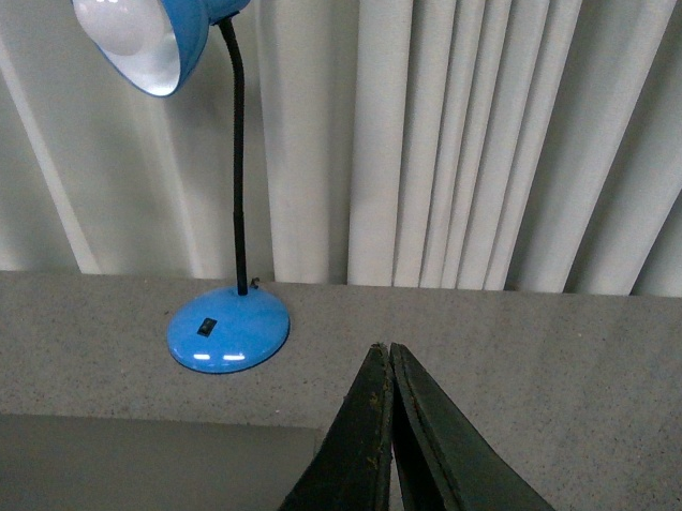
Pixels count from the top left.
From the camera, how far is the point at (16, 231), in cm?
60.3 centimeters
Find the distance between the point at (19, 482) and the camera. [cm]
34.2 centimeters
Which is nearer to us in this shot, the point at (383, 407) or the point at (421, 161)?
the point at (383, 407)
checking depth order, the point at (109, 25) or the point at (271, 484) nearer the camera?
the point at (109, 25)
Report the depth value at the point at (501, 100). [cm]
44.4 centimeters
